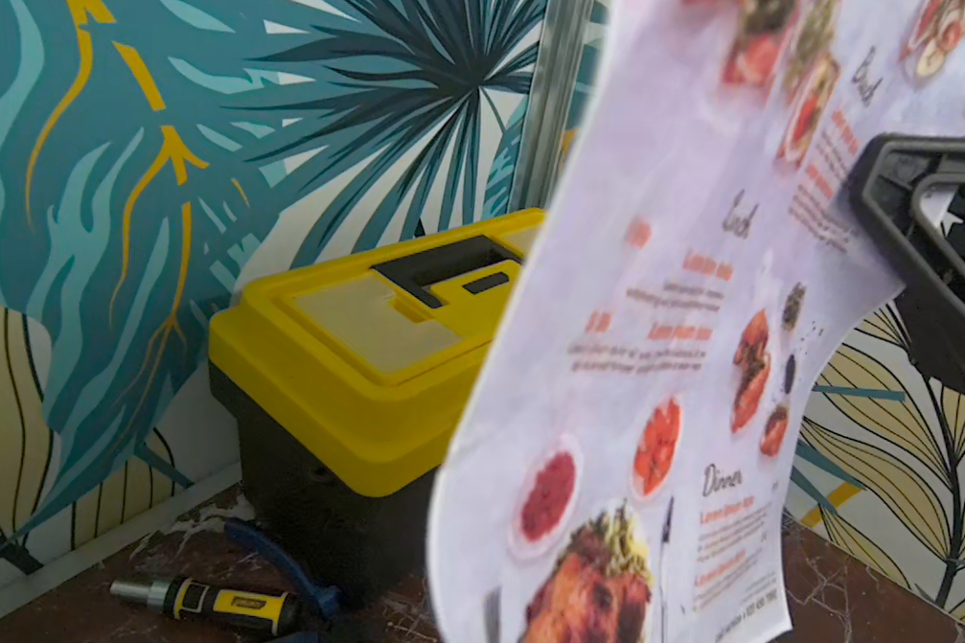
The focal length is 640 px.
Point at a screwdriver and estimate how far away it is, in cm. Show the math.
Location: (260, 613)
Endpoints: (112, 590), (297, 617)
Size in the image = √((297 - 112)² + (617 - 590)²) = 187 px
Real size ≈ 12.0 cm
Depth = focal length × real size / size in the image = 640 × 12.0 / 187 = 41.1 cm
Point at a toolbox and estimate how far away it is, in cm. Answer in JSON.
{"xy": [350, 346], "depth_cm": 39.6}
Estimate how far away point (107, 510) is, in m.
0.479
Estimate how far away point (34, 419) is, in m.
0.404
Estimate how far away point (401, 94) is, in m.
0.548
